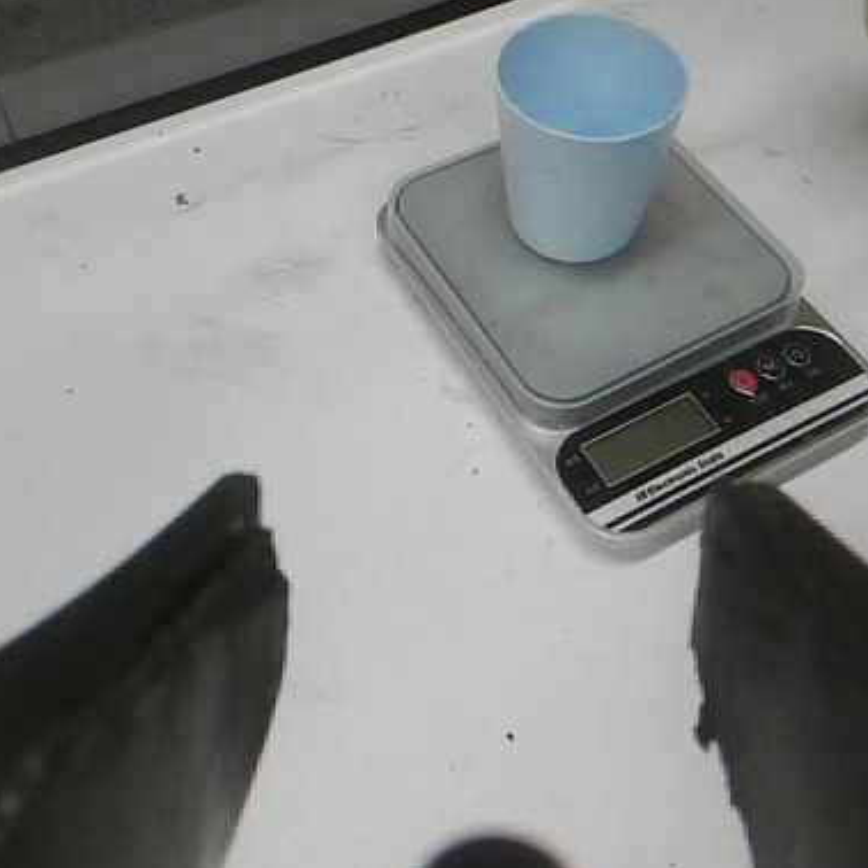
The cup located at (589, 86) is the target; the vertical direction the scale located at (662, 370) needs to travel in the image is up.
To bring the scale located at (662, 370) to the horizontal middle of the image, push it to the left.
